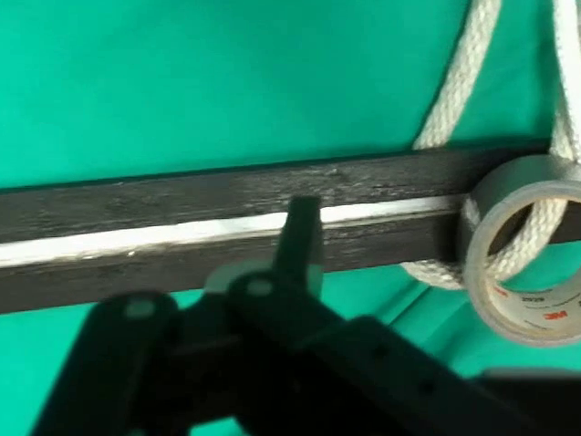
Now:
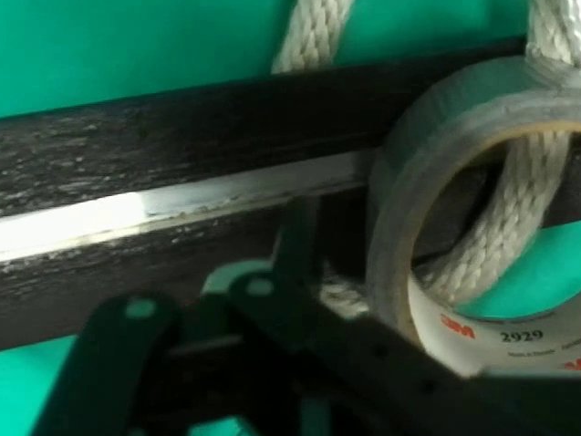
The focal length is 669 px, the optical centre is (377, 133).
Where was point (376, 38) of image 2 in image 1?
[468, 132]
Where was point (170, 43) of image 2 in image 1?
[363, 127]
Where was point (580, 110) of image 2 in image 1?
[573, 191]
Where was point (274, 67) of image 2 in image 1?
[415, 146]
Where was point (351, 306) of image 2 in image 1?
[443, 275]
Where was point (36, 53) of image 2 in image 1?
[297, 128]
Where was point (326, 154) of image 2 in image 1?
[441, 194]
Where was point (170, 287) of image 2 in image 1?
[355, 255]
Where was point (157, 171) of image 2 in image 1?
[358, 195]
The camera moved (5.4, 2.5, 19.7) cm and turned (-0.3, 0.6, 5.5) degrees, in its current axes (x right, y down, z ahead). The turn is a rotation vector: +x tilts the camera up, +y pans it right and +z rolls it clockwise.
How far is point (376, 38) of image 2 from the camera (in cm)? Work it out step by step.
Match in image 1: (468, 132)
Lens distortion: small
With the camera's turn undone = (468, 132) rotated by (0.3, -0.6, -5.5) degrees = (460, 120)
Disparity in x = 460 - 376 = 84 px
Pixels from centre = 460 - 377 = 83 px
Depth = (focal length * move right - pixels from centre * move ahead) / disparity = (669 * 5.4 - 83 * 19.7) / 84 = (3612.6 - 1635.1) / 84 = 1977.5 / 84 = 23.5 cm
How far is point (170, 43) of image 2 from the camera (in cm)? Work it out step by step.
Match in image 1: (363, 127)
Lens distortion: small
With the camera's turn undone = (363, 127) rotated by (0.3, -0.6, -5.5) degrees = (355, 125)
Disparity in x = 355 - 170 = 185 px
Pixels from centre = 355 - 377 = -22 px
Depth = (focal length * move right - pixels from centre * move ahead) / disparity = (669 * 5.4 - (-22) * 19.7) / 185 = (3612.6 - (-433.4)) / 185 = 4046 / 185 = 21.9 cm
